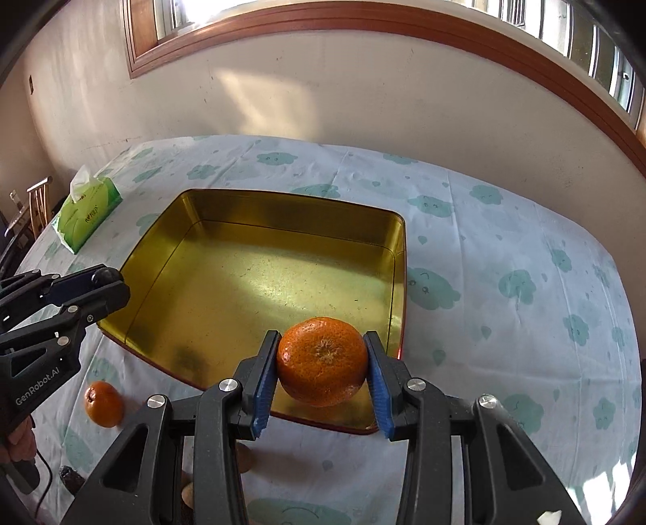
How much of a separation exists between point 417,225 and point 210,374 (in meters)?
0.259

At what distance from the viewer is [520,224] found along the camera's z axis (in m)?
0.280

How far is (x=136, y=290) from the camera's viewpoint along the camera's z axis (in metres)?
0.190

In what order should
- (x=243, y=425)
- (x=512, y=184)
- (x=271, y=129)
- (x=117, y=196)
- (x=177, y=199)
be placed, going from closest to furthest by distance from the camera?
(x=243, y=425), (x=177, y=199), (x=117, y=196), (x=512, y=184), (x=271, y=129)

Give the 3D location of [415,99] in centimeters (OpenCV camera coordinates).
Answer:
(17.9, -33.1, 36.3)

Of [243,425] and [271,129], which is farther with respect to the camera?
[271,129]

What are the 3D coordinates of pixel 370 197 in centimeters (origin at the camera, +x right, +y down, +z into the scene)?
(6.2, -9.6, 29.9)

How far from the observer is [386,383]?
7.9 cm

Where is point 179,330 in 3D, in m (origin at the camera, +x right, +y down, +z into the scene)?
(-0.126, 0.050, 0.191)

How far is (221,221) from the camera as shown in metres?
0.258

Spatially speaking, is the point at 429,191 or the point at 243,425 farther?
the point at 429,191

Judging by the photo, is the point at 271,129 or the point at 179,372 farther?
the point at 271,129

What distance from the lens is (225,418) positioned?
2.42 inches

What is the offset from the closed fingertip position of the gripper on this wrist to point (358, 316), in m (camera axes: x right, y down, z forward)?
(0.029, -0.002, 0.073)

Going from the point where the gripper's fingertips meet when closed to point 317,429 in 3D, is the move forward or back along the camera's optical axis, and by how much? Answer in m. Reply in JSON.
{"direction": "forward", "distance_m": 0.019}

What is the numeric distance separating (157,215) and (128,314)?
168 millimetres

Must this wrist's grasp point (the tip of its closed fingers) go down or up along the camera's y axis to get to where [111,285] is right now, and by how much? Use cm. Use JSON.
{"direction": "up", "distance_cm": 2.9}

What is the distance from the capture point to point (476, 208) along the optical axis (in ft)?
0.966

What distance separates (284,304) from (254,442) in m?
0.116

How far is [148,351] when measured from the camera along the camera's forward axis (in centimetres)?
17.6

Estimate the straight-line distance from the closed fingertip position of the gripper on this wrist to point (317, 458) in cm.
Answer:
9.0

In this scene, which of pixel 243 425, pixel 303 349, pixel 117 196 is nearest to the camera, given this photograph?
pixel 243 425

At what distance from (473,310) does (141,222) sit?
1.384 ft

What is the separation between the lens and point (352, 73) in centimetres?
36.2

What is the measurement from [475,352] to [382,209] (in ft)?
0.489

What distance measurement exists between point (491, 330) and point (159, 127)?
96.9 centimetres

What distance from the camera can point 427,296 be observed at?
0.696ft
